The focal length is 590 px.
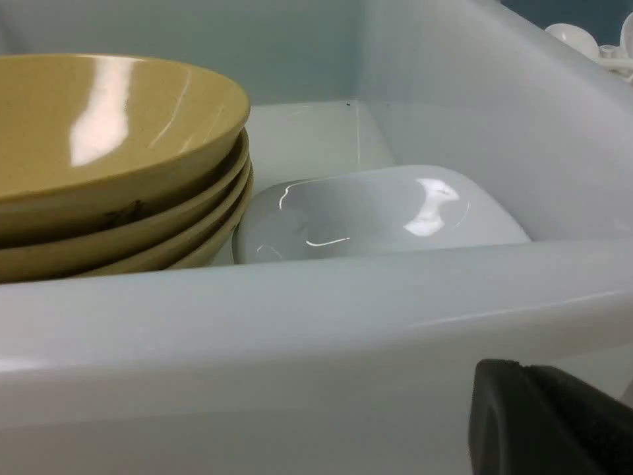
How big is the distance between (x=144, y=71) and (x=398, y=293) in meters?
0.261

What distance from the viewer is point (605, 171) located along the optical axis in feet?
0.724

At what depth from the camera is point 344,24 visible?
0.555 m

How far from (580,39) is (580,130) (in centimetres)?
37.1

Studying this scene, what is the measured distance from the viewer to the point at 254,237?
26.0cm

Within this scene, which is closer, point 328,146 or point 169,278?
point 169,278

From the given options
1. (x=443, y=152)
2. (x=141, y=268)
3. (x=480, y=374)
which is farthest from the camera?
(x=443, y=152)

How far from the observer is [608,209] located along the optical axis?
219 mm

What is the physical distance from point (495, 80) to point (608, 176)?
10.7 cm

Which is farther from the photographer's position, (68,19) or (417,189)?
(68,19)

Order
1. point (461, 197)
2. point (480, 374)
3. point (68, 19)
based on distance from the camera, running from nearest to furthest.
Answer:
point (480, 374)
point (461, 197)
point (68, 19)

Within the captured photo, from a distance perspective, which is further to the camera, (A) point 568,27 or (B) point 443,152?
(A) point 568,27

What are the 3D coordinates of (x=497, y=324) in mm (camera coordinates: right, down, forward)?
(39, 19, 128)

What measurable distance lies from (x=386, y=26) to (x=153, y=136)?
0.865 ft

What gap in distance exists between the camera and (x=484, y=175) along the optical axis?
0.324 meters

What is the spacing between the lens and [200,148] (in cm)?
22.3

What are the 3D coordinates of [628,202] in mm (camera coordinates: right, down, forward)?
(107, -12, 209)

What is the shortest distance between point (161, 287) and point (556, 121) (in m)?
0.189

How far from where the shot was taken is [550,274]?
0.452ft

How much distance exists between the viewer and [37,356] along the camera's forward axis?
0.117 meters

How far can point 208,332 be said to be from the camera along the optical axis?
4.86 inches

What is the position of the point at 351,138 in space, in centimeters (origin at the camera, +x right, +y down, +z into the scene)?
(3.1, -8.9, 53.3)

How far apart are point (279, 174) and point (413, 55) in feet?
0.446
